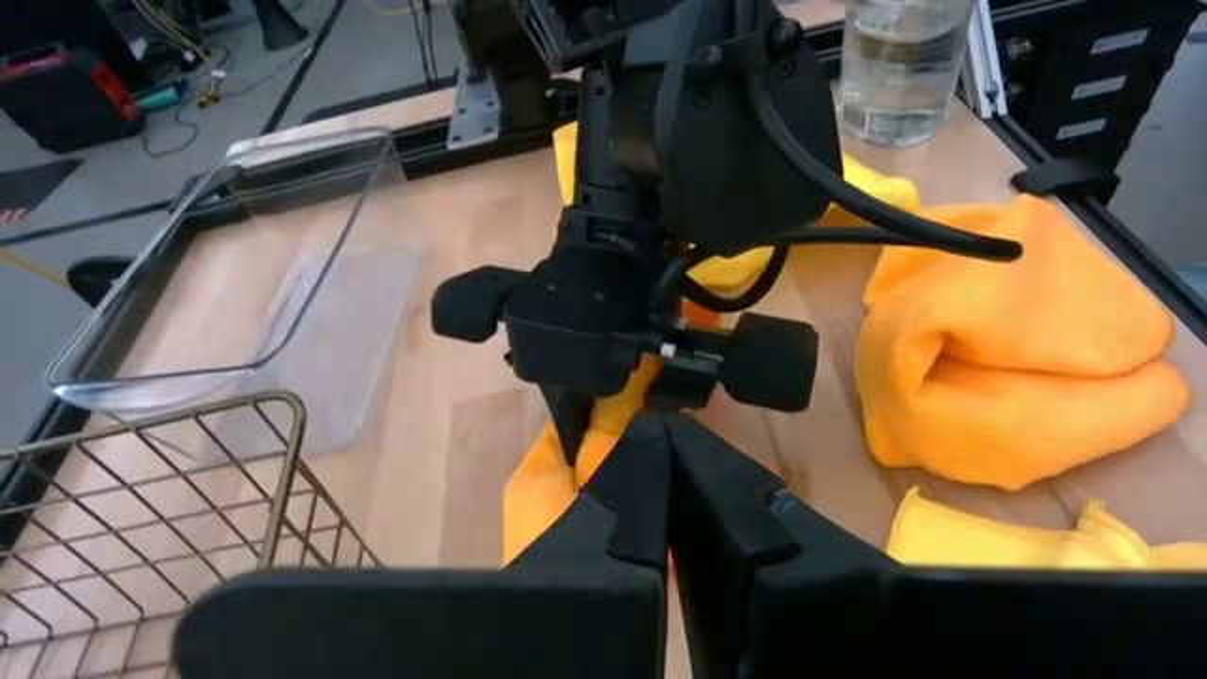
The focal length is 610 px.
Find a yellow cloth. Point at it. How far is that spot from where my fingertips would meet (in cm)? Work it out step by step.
Where the fingertips would meet: at (665, 453), depth ≈ 11.0 cm
Yellow cloth: at (1015, 380), depth ≈ 29.7 cm
Ahead = object depth − fingertip depth = 29.7 − 11.0 = 18.7 cm
Right of the fingertips ≈ 18.9 cm
Down from the fingertips ≈ -0.3 cm
Distance = √(ahead² + right² + down²) = √(18.7² + 18.9² + (-0.3)²) = 26.6 cm
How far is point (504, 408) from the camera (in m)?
0.40
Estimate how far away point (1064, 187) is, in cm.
41.7
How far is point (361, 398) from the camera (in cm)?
42.9
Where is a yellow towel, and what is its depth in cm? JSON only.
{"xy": [723, 274], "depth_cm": 40.6}
